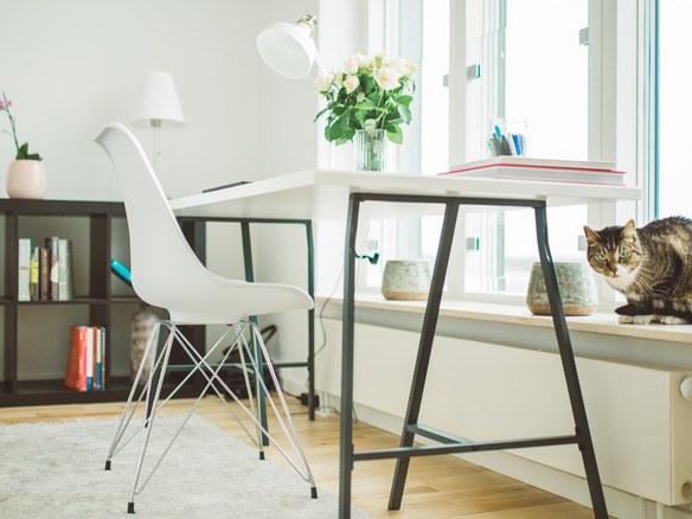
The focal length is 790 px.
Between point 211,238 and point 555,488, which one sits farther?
point 211,238

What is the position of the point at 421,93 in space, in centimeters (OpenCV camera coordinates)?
(30, -67, 320)

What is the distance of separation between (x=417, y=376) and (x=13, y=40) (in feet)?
9.53

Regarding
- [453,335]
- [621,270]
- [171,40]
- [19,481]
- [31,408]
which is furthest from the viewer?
[171,40]

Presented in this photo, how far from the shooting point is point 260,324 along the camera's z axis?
12.9 ft

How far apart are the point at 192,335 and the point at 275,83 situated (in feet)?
4.42

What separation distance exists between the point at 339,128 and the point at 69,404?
202 centimetres

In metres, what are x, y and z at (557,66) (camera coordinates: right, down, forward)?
(0.65, -0.59, 2.42)

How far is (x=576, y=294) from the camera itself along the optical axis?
6.44ft

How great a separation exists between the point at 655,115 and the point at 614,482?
0.97m

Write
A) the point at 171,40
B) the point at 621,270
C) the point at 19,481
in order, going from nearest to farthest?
the point at 621,270 → the point at 19,481 → the point at 171,40

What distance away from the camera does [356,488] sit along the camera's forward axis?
213 cm

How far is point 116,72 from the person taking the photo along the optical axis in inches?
155

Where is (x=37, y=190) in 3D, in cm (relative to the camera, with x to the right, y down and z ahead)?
(-136, -31, 343)

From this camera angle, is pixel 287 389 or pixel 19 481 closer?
pixel 19 481

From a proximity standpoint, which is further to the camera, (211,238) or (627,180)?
(211,238)

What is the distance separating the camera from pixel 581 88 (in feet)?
7.65

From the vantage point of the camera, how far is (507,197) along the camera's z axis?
179cm

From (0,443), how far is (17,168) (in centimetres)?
134

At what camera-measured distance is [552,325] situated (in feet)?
6.30

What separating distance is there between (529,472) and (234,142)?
8.42 feet

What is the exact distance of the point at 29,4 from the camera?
3.80 m

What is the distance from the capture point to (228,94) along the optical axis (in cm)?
419
